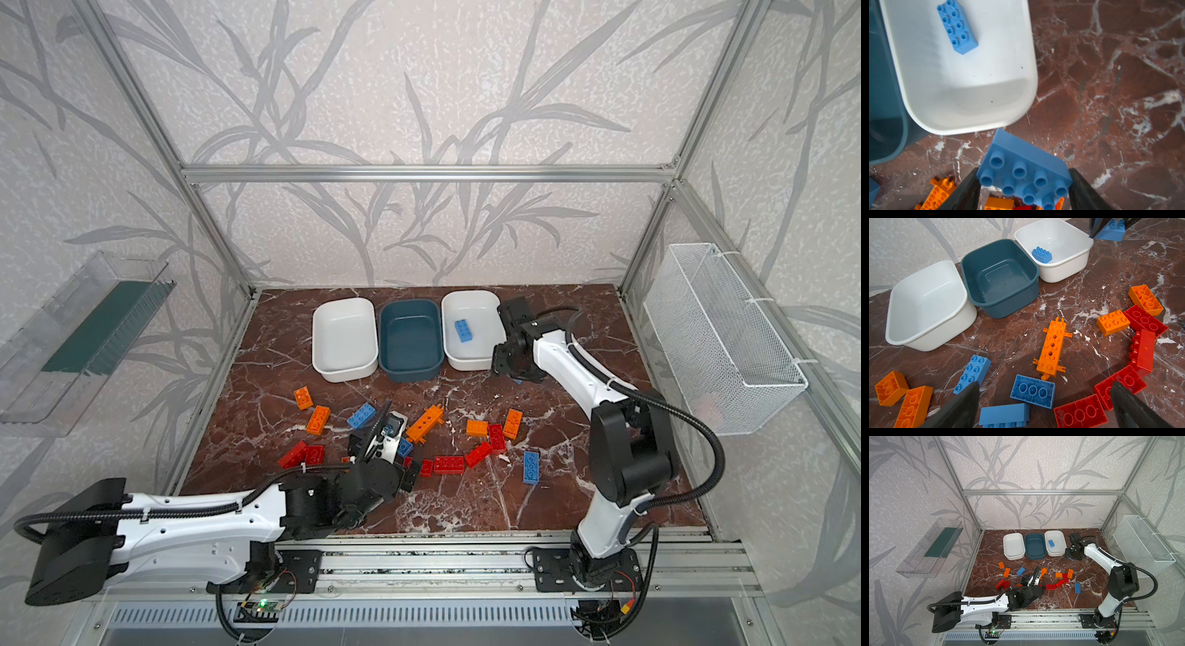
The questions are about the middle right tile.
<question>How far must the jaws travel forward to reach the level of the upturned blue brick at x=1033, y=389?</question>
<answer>approximately 74 millimetres</answer>
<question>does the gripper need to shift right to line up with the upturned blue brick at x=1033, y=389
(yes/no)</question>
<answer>no</answer>
